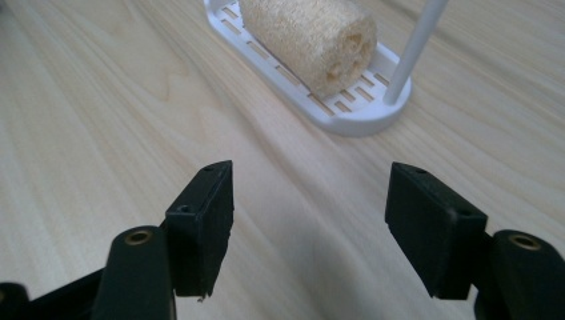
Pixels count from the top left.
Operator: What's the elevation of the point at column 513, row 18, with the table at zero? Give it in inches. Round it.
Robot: 0 inches
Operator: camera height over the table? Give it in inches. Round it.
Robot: 6 inches
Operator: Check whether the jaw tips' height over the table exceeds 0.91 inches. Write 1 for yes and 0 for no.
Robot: 1
